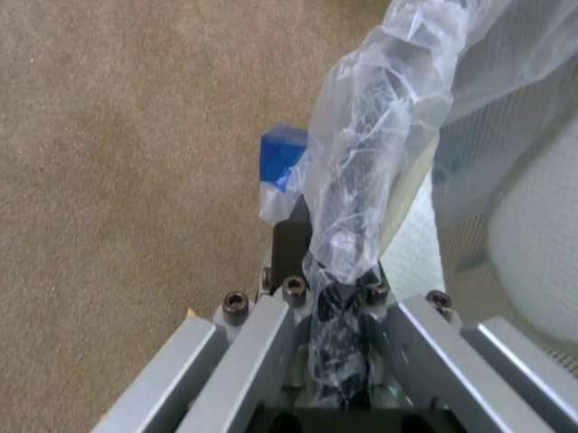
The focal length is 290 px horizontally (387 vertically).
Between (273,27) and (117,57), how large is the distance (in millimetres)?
282

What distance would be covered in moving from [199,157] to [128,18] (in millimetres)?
204

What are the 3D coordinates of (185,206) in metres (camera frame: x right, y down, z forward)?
(-0.149, -0.012, 0.416)

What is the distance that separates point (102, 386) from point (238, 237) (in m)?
0.213

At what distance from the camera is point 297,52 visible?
0.581m

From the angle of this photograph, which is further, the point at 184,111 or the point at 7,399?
the point at 184,111

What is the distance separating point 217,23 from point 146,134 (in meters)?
0.212

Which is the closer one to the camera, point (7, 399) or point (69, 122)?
point (7, 399)

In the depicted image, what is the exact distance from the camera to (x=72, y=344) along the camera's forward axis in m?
0.326

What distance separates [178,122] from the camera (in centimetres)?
44.5

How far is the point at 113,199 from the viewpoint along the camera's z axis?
381mm

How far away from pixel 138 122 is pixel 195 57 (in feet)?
0.434

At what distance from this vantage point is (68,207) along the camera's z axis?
35.9 centimetres

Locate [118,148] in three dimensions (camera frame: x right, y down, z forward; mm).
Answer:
(-236, -71, 400)

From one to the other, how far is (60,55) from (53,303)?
0.257 metres

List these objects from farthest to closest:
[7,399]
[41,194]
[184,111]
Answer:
[184,111] > [41,194] > [7,399]

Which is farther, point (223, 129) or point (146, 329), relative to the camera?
point (223, 129)

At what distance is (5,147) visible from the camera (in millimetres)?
350

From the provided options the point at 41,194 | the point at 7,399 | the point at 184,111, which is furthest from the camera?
the point at 184,111

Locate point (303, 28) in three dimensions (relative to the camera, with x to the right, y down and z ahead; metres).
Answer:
(0.029, -0.294, 0.606)

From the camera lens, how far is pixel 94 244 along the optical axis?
1.182 ft

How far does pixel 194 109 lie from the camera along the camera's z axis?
18.13 inches

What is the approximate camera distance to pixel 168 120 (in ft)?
1.440
